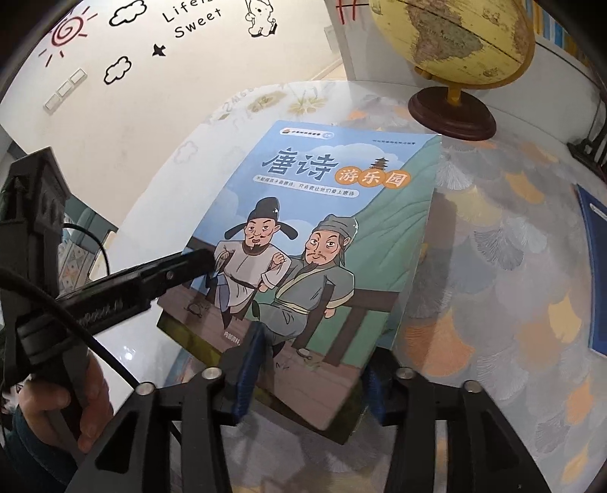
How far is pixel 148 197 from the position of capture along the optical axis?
363 mm

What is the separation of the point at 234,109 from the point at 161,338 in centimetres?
47.4

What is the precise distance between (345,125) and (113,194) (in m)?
1.203

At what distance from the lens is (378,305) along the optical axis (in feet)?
0.352

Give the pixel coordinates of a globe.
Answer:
(450, 38)

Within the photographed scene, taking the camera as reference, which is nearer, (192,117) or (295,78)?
(192,117)

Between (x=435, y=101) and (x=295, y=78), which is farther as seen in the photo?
(x=295, y=78)

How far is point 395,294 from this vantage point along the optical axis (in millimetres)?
107

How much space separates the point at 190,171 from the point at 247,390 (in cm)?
38.5

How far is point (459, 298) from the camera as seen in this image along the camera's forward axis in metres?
0.147

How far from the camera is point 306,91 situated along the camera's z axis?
359mm

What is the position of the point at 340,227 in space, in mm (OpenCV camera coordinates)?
(21, -25, 140)

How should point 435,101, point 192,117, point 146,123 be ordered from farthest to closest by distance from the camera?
point 192,117 > point 146,123 > point 435,101

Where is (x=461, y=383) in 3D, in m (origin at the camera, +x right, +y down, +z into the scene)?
(0.110, 0.081, 0.124)

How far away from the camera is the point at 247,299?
0.139 metres

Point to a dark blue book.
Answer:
(596, 271)

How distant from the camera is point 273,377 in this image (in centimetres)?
11.1

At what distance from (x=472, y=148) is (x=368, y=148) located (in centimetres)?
15.8

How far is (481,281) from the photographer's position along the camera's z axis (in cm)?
14.6
